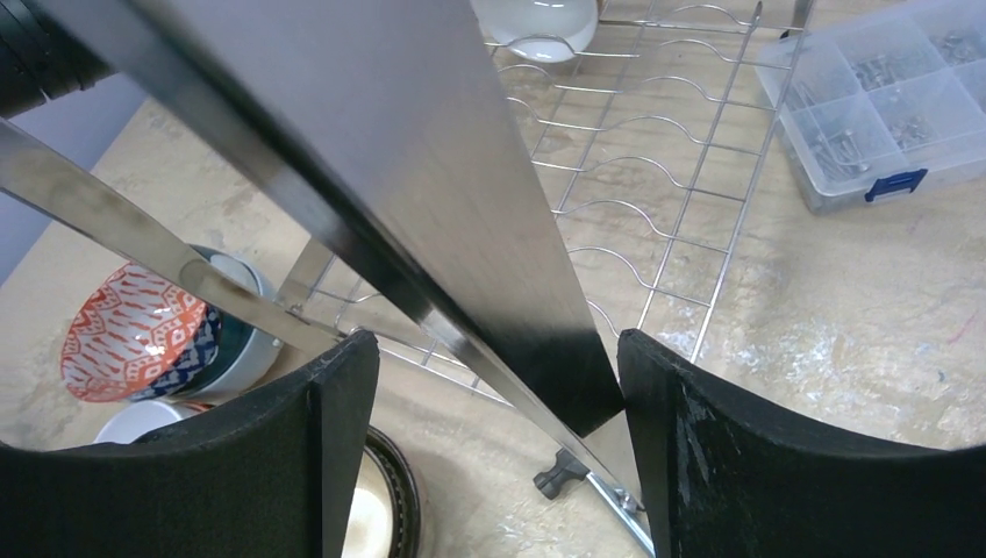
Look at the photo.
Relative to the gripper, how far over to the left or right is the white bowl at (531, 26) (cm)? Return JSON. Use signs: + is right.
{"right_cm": 2.7}
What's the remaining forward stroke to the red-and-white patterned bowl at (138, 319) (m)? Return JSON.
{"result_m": 0.141}
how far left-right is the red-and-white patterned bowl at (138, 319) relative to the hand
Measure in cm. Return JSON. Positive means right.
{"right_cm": -28.1}
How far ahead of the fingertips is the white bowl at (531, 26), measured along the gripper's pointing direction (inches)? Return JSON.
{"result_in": 14.4}
